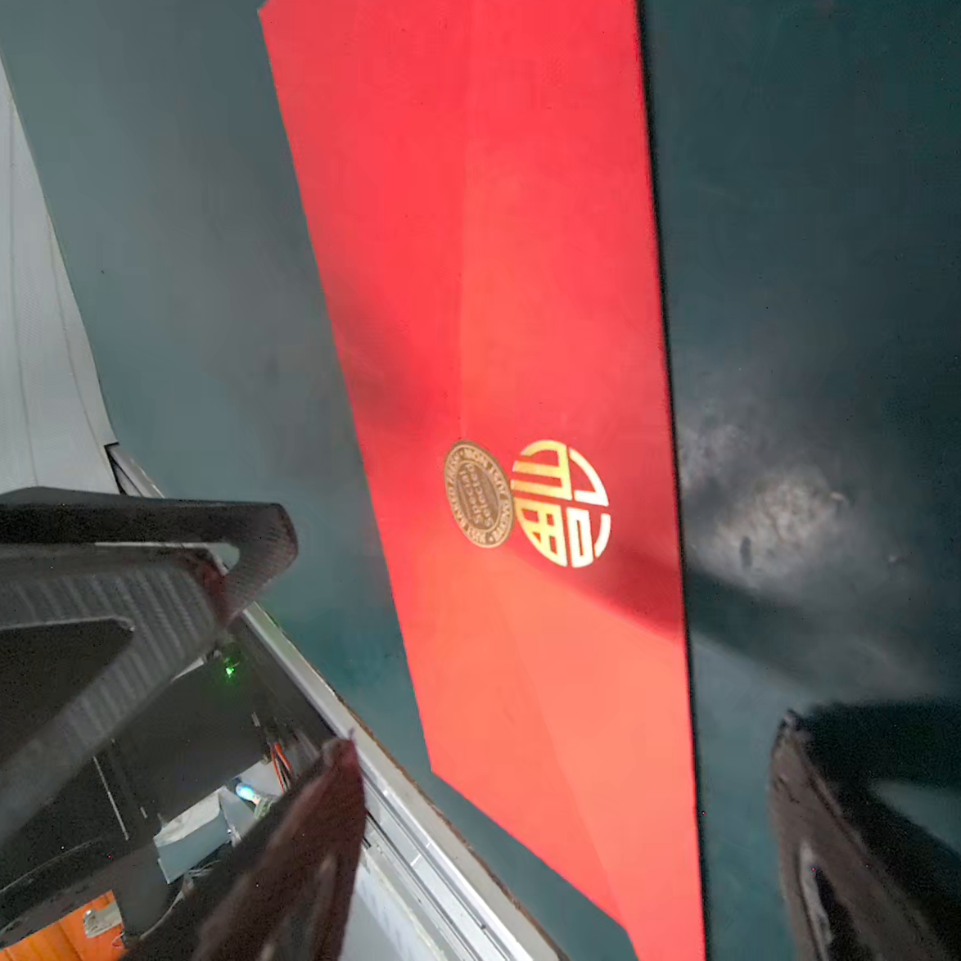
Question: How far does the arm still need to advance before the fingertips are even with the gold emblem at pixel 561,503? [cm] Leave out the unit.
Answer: 3.6

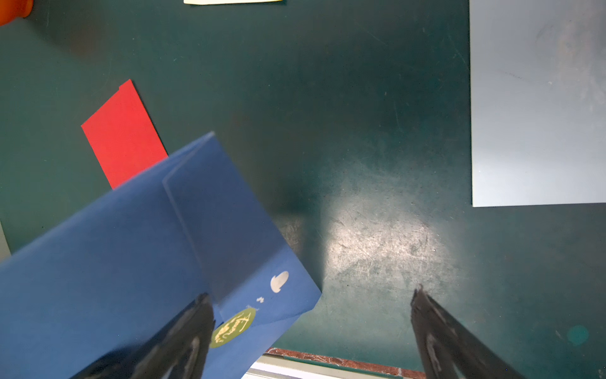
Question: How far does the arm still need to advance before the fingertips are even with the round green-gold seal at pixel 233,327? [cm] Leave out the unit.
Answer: 1.8

